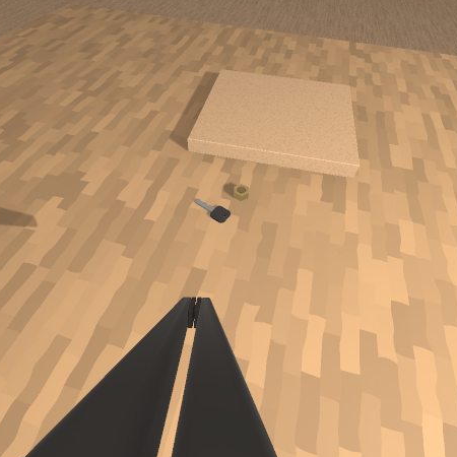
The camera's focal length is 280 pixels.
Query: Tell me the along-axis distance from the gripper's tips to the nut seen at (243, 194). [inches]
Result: 8.6 inches
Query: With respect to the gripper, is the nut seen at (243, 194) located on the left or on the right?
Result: right
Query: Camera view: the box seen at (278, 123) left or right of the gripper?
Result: right
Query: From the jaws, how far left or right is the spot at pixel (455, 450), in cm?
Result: right 19.5 centimeters
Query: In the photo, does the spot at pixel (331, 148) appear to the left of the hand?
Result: no
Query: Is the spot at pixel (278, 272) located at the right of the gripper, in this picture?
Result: yes
